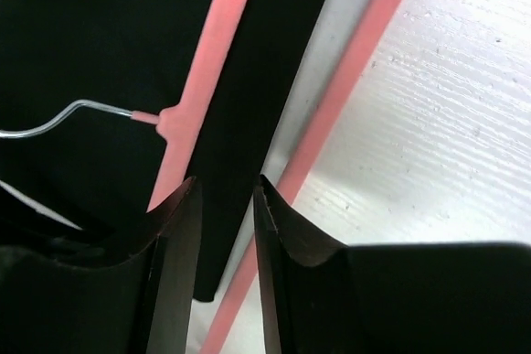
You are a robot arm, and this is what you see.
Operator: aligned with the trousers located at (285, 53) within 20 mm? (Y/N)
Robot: N
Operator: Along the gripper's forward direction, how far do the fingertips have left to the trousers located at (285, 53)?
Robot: 2.0 in in the pointing direction.
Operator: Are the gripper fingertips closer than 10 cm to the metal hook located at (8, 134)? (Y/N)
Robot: N
